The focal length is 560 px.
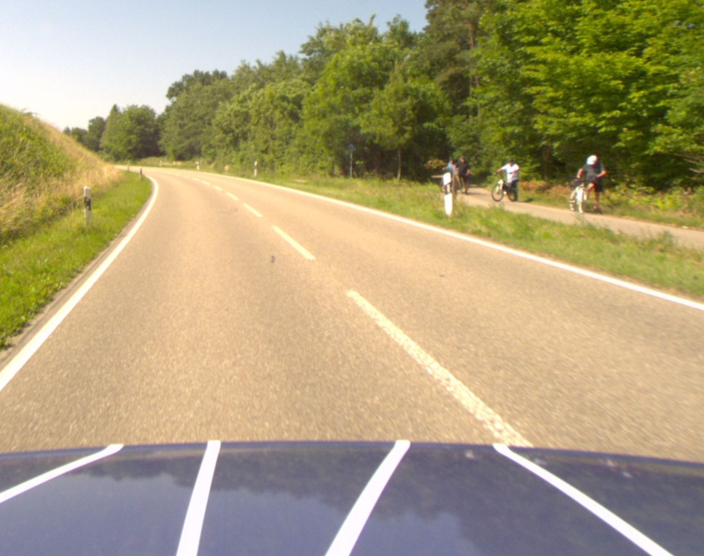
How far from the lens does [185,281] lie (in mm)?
7504

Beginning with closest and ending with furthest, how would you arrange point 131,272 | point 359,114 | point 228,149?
point 131,272 < point 359,114 < point 228,149

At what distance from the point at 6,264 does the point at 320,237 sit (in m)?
5.91

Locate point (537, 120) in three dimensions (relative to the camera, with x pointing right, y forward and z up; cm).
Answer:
(678, 2296, 611)

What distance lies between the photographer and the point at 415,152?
35683mm

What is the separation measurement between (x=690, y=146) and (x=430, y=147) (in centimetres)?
2124

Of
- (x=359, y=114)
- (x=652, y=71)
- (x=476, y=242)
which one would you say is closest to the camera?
(x=476, y=242)

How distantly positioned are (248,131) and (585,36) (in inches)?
1723

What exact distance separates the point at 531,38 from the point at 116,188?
1917 cm

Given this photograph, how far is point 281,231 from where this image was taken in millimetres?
12077

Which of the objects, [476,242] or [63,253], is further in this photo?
[476,242]

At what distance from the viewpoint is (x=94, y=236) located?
10362 millimetres

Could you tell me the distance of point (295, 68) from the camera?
2715 inches

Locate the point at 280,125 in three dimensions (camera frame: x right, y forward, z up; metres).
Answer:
(-6.22, 46.55, 12.88)

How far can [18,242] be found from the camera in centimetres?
995

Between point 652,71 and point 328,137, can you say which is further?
point 328,137

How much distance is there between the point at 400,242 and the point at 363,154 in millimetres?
27594

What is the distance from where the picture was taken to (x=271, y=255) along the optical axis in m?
9.44

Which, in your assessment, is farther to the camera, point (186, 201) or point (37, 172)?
point (186, 201)

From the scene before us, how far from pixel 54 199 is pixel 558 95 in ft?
55.8

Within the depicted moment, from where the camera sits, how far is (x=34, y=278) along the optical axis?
22.7 ft

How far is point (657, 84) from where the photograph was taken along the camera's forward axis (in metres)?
19.2

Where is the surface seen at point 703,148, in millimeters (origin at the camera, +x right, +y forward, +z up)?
(9317, 17849, 3780)
